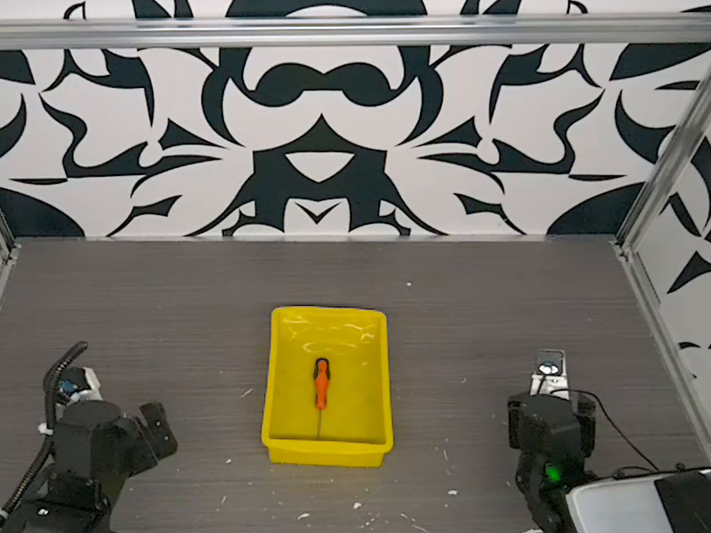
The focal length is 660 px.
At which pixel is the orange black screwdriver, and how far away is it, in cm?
(322, 369), 102.6 cm
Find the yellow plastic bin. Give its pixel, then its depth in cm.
(353, 428), 99.1 cm
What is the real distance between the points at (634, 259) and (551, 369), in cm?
59.5
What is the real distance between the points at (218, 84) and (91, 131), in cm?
24.0
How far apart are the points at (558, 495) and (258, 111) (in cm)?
72.3
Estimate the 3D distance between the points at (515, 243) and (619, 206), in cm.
19.6
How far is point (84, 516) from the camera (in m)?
0.61
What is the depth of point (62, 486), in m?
0.65
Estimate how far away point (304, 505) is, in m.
0.91
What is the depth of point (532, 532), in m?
0.88
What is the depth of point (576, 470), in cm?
75.0
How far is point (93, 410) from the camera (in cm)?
67.1
